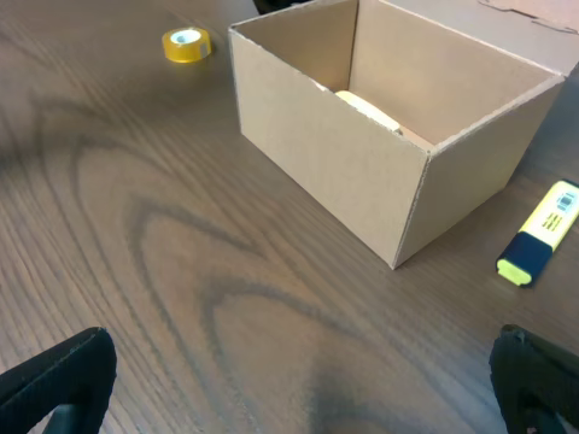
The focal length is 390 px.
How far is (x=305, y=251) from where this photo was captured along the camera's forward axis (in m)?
0.275

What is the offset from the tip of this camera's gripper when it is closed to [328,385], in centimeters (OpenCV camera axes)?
(2.0, 5.8, 11.9)

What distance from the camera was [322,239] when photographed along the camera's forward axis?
281mm

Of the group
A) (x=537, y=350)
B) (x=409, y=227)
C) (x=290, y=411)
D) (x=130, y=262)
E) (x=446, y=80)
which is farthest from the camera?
(x=446, y=80)

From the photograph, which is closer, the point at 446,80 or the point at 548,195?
the point at 548,195

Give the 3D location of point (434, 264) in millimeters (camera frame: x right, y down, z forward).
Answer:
(100, 33, 266)

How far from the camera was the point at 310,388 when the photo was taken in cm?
21.3

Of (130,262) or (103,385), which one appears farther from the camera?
(130,262)

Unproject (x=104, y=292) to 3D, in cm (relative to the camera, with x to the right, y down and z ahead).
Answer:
(-11.9, 4.9, 25.4)

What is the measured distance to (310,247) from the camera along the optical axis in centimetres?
27.7

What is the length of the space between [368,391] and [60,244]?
23.0 cm

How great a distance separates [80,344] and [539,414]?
3.80 inches

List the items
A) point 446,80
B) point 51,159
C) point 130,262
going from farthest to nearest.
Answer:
1. point 51,159
2. point 446,80
3. point 130,262

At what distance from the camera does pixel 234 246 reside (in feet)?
0.912

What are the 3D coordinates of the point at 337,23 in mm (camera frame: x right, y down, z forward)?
(43, -172, 346)

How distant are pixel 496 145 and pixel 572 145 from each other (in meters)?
0.177

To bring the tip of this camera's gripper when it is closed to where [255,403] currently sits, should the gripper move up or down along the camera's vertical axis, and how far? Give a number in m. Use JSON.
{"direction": "down", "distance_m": 0.065}

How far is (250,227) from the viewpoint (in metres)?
0.290

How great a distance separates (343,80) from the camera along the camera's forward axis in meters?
0.397

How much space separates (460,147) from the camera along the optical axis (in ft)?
0.682

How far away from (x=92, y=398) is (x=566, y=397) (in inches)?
3.78

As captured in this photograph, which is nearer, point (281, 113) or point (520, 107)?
point (520, 107)

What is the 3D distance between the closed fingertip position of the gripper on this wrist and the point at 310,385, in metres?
0.133

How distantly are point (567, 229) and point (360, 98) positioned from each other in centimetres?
21.8

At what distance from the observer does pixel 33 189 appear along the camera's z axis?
1.046ft

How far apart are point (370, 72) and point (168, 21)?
32.3 centimetres

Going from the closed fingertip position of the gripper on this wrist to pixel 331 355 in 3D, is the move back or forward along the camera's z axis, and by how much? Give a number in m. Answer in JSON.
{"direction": "forward", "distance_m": 0.130}
